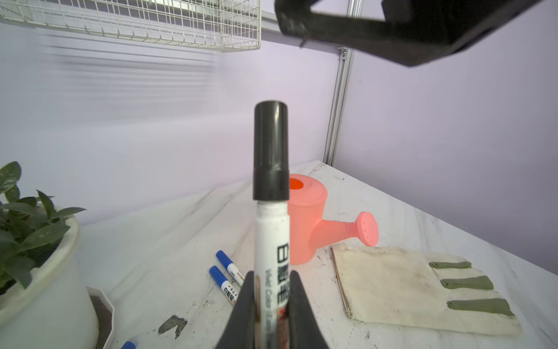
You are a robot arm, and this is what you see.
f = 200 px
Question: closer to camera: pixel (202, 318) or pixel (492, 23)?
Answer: Looking at pixel (202, 318) and pixel (492, 23), what sits nearer the lens is pixel (492, 23).

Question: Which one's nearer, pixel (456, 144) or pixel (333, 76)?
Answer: Weighing pixel (456, 144) against pixel (333, 76) for camera distance, the nearer is pixel (456, 144).

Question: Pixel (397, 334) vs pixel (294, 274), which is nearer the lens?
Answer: Between pixel (397, 334) and pixel (294, 274), the one that comes first in depth is pixel (294, 274).

